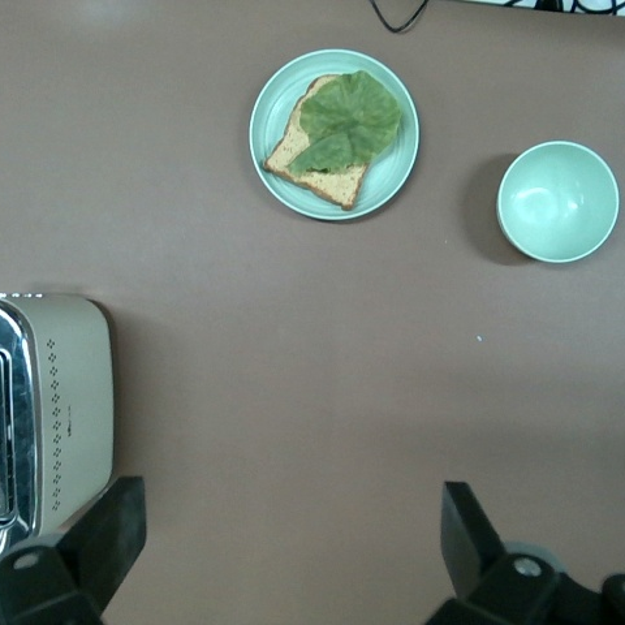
- Before the grasp: does the light blue plate at (387,175) fit within a 360 mm grip aperture? True or false?
= true
